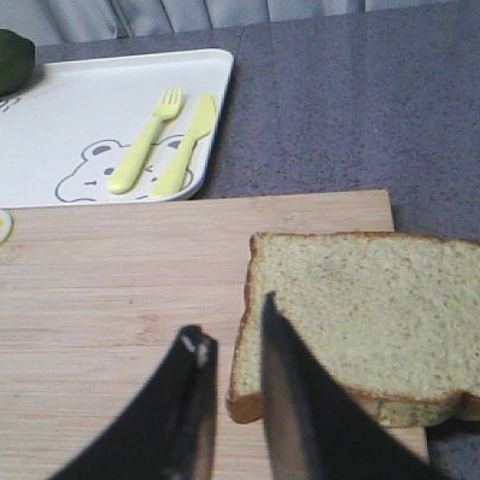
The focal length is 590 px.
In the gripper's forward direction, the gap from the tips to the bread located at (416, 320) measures 0.161 meters.
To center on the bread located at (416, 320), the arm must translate right.
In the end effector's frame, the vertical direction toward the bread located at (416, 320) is down.
